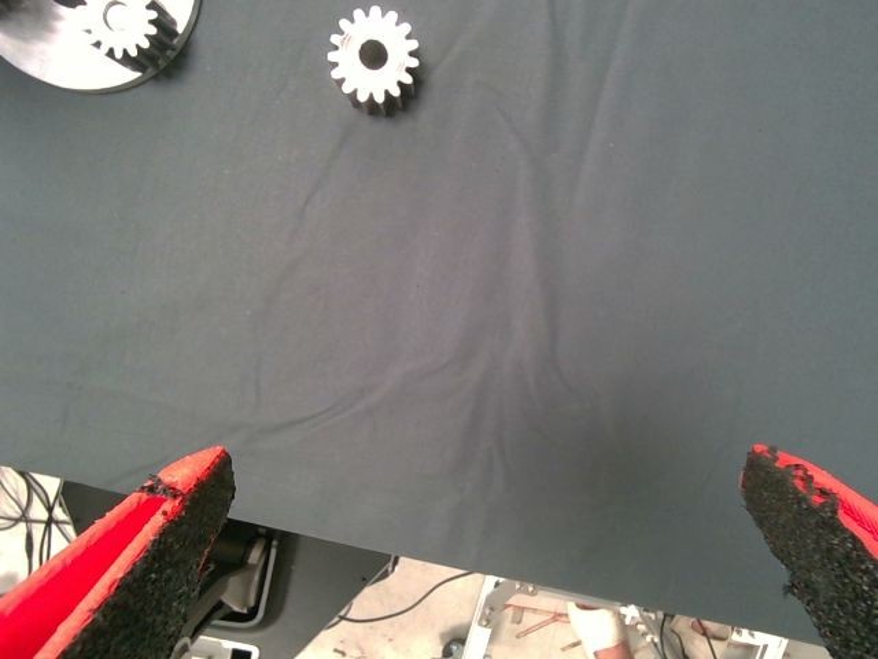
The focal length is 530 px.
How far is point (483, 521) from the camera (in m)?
0.371
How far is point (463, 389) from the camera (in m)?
0.356
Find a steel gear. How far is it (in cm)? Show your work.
Pixel: (373, 58)
Edges: (334, 50), (415, 68)
Apparent span = sqrt((415 - 334)^2 + (68 - 50)^2) = 83 px
Actual span: about 4.7 cm
Distance = focal length * actual span / apparent span = 530 * 4.7 / 83 = 30.0 cm
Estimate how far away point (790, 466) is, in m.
0.088
